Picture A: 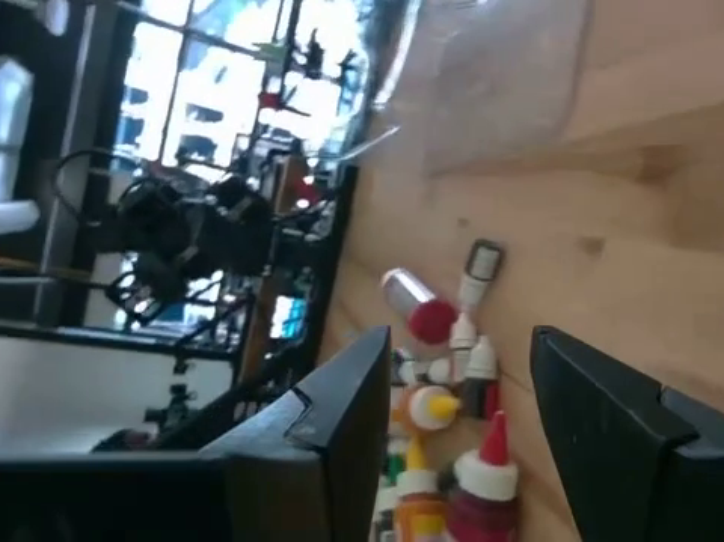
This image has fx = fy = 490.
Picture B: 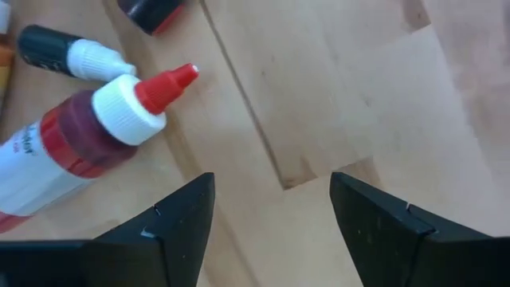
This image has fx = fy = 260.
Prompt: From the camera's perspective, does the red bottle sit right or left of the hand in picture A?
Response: Right

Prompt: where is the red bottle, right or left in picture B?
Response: Left

